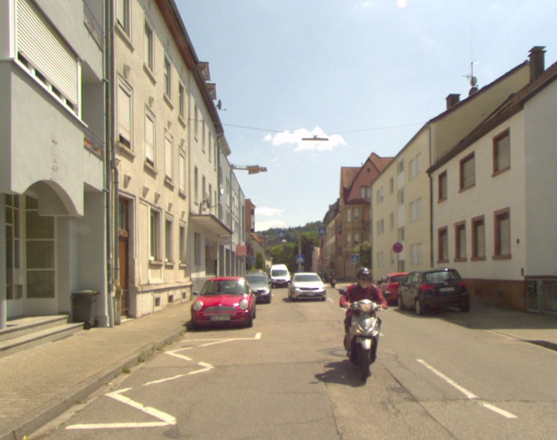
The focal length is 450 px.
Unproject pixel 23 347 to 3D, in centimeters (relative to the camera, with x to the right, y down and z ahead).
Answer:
(-452, 230, 809)

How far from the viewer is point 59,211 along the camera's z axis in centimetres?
951

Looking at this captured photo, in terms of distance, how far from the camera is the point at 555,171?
1472cm

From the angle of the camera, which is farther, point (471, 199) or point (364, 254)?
point (364, 254)

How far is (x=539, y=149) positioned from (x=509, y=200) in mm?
1902

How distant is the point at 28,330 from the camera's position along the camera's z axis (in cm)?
907

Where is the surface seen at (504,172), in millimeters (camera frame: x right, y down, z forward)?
(8166, -1664, 15980)

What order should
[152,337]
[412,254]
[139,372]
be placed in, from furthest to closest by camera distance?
[412,254]
[152,337]
[139,372]

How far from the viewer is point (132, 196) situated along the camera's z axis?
13.9 meters

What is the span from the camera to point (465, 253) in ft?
63.5

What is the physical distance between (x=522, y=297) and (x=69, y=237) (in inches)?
538

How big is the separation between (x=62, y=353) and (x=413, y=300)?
11158mm

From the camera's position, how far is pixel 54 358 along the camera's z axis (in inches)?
322

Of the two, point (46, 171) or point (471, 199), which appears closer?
point (46, 171)

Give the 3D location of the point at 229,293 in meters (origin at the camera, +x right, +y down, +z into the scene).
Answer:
(-1.57, 2.45, 14.75)

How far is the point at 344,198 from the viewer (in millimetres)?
68506

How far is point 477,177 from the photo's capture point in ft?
60.7

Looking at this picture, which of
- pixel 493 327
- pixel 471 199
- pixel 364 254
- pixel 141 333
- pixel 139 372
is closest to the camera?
pixel 139 372

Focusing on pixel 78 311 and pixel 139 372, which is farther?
pixel 78 311

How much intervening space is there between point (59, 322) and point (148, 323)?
3.38 metres

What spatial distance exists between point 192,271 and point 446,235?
1284 cm

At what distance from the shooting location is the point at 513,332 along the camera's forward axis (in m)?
11.0

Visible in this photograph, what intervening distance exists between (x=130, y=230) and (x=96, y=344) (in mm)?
4828
